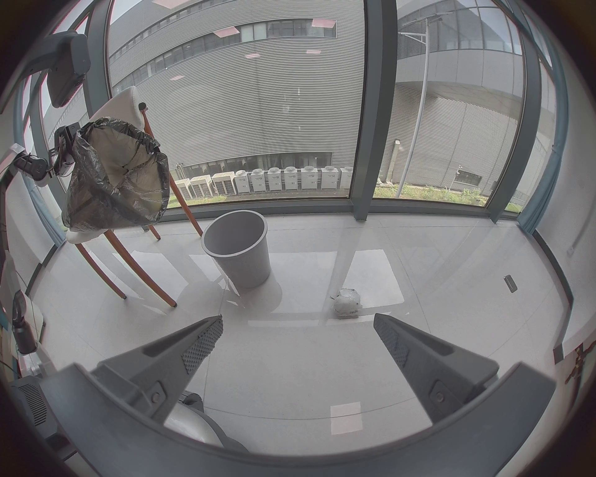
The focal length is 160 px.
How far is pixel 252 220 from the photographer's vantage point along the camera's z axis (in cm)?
42.1

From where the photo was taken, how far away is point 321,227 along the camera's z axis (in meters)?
0.616

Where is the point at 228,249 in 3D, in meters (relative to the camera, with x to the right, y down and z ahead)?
(-0.201, 0.031, 0.452)

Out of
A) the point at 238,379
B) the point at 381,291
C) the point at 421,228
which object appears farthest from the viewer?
the point at 421,228

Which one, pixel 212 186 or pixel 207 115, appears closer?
pixel 207 115

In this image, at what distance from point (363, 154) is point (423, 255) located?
0.427m

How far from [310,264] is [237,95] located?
632 mm

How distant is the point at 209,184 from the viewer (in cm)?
68.9

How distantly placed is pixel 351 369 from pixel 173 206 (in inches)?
40.00

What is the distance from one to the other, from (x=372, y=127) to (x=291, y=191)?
1.305ft

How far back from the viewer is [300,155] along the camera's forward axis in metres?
0.578

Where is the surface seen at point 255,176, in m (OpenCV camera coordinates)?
(-0.179, -0.267, 0.653)

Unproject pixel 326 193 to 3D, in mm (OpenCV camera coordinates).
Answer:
(126, -197, 686)

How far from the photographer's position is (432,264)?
0.467 meters

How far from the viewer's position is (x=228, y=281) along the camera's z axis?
17.47 inches

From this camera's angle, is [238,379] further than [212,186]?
No

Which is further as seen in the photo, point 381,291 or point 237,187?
point 237,187

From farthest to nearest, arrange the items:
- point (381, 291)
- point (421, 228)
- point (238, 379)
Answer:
point (421, 228) > point (381, 291) > point (238, 379)

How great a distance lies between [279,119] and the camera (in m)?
0.488

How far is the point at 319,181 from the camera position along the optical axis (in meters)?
0.648

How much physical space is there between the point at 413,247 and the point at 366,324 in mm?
371

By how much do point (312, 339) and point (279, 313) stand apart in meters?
0.104

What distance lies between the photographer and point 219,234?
40.4 centimetres
